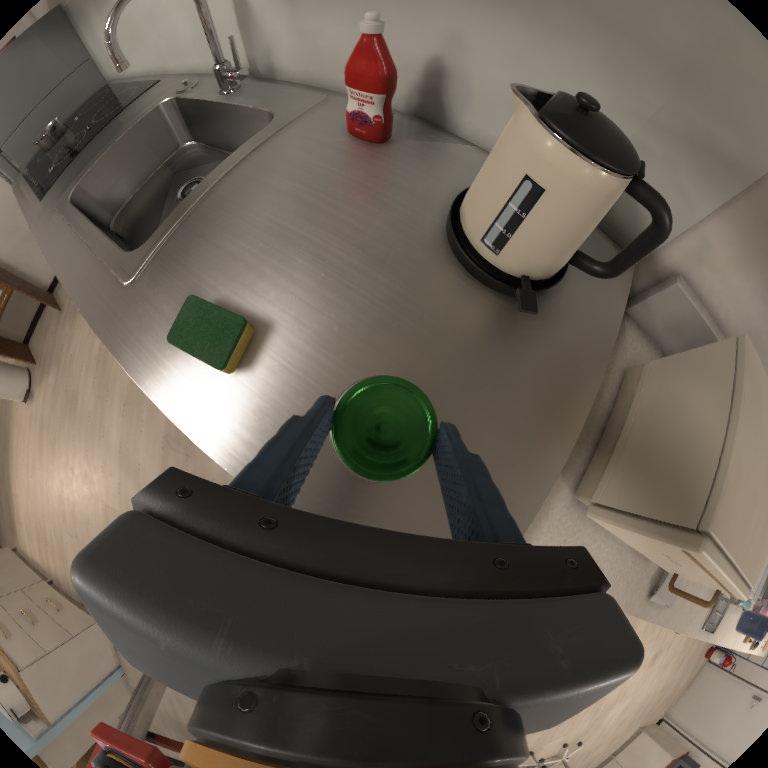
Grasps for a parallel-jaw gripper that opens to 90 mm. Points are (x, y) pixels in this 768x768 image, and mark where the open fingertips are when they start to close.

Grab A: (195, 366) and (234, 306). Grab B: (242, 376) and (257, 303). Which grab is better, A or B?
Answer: A

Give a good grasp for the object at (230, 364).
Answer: [[197, 368], [229, 304]]

